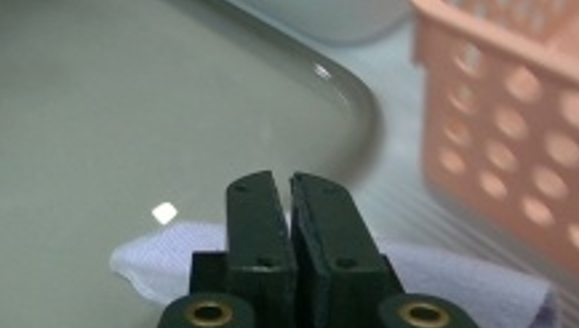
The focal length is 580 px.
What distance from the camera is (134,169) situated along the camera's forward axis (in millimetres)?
233

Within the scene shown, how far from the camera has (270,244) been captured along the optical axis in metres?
0.083

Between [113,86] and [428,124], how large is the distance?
5.78 inches

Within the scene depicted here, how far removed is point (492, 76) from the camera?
157 mm

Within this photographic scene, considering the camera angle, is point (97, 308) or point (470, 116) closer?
point (470, 116)

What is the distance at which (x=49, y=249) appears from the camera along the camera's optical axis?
0.697ft

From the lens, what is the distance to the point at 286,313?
0.078 metres

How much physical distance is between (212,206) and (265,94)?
0.060 m

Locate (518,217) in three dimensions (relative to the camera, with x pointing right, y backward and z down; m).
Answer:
(0.072, -0.190, 0.017)

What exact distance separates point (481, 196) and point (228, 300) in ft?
0.471

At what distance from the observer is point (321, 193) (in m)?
0.100

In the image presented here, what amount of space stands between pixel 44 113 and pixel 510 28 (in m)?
0.197

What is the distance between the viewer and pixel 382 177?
0.725 feet

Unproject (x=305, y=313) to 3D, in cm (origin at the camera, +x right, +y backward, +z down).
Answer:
(0.2, -8.4, 2.2)

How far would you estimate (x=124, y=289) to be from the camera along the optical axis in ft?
0.656

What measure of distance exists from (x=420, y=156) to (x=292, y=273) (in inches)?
5.57

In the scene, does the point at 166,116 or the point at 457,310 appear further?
the point at 166,116

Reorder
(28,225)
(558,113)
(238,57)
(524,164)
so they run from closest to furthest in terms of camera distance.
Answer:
1. (558,113)
2. (524,164)
3. (28,225)
4. (238,57)

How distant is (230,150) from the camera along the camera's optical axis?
23.4 centimetres

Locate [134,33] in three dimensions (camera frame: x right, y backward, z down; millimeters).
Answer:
(-78, -286, -65)

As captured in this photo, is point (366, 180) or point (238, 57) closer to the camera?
point (366, 180)

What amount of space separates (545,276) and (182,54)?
0.584 ft

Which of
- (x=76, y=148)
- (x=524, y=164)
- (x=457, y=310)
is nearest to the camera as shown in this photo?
(x=457, y=310)
